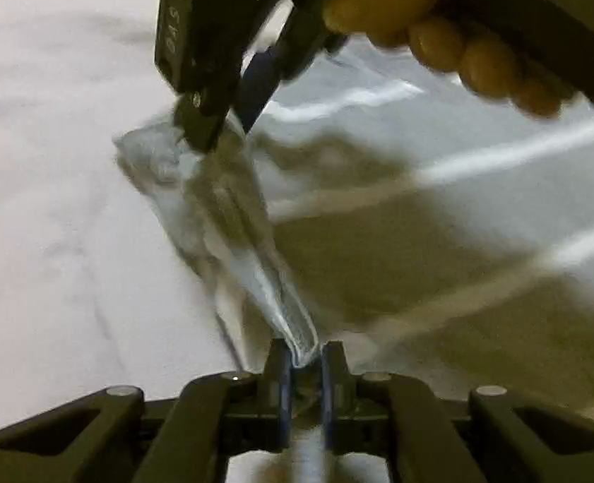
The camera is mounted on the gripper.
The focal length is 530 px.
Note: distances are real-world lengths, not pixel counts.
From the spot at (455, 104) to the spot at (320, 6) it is 18 centimetres.
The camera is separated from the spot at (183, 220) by 24 centimetres.
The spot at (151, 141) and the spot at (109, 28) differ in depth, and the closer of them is the spot at (151, 141).
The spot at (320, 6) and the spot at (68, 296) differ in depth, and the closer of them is the spot at (320, 6).
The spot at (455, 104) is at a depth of 32 centimetres.
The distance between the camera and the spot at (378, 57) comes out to 36 centimetres.
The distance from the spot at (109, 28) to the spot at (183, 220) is 23 centimetres.
